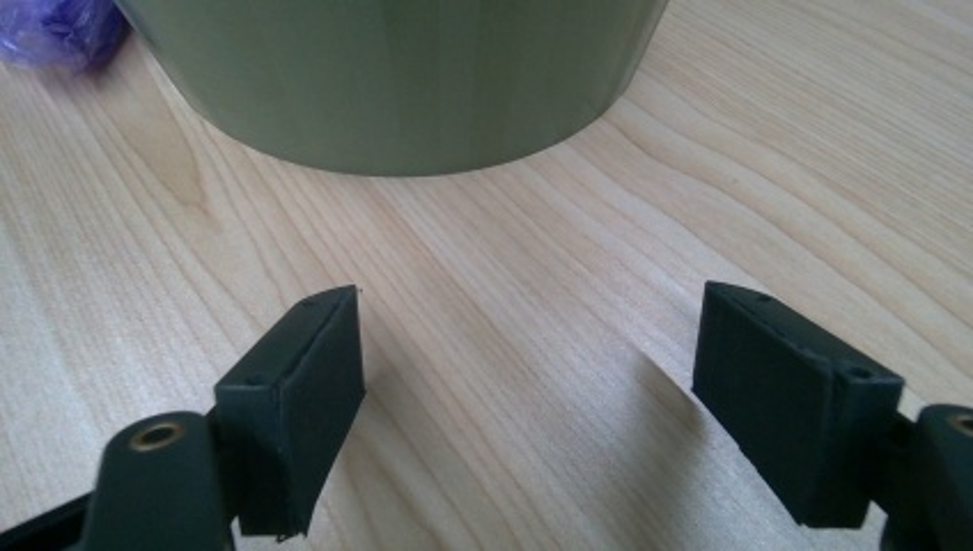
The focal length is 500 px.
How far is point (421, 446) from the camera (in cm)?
9.9
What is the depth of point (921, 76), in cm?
16.9
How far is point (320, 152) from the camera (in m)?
0.127
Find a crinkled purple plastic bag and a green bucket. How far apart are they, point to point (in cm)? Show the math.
Crinkled purple plastic bag: pixel (65, 33), depth ≈ 13.2 cm
Green bucket: pixel (366, 86), depth ≈ 10.6 cm
Difference in the image plane ≈ 8.9 cm
Depth difference = 13.2 − 10.6 = 2.6 cm
Straight-line distance = √(difference in the image plane² + depth difference²) = √(8.9² + 2.6²) = 9.3 cm
